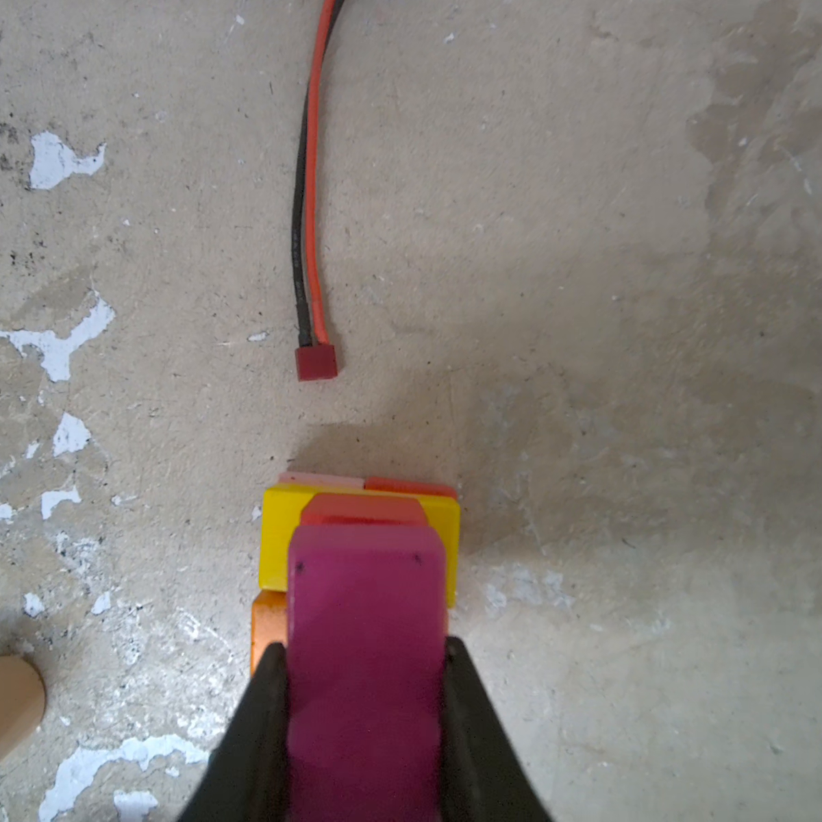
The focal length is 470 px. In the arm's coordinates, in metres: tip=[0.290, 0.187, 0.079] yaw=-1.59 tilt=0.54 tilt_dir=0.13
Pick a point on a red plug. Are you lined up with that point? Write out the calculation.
Red plug: pixel (316, 364)
Where the gripper would land: (348, 673)
Offset right in the image ≈ -0.016 m
Offset up in the image ≈ 0.069 m
Image right, in the arm's axes = (cos(yaw), sin(yaw)) = (cos(-1.59), sin(-1.59)) = (-0.019, -1.000)
Image up, in the arm's axes = (-sin(yaw), cos(yaw)) = (1.000, -0.019)
Move = offset right × image right + offset up × image up = -0.016 × (-0.019, -1.000) + 0.069 × (1.000, -0.019) = (0.069, 0.015) m
New position = tip + move = (0.290, 0.187) + (0.069, 0.015) = (0.359, 0.202) m
Length of the move = √(0.069² + 0.015²) = 0.071 m
Lined up (within 0.02 m)? 0.071 ≥ 0.02, so no
